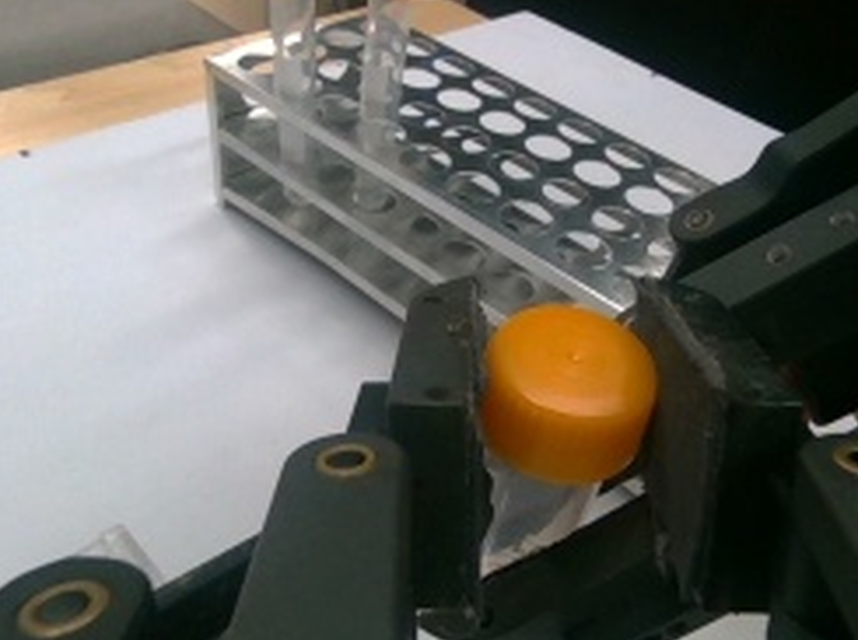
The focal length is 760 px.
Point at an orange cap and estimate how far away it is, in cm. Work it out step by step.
Pixel: (569, 368)
Opposite edges: (488, 369), (644, 421)
Size in pixels = sqrt((644 - 488)^2 + (421 - 369)^2) = 164 px
True size: about 1.9 cm
Depth = focal length * true size / size in pixels = 760 * 1.9 / 164 = 8.8 cm
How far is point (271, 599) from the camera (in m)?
0.06
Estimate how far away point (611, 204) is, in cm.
27.4
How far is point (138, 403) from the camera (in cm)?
26.9
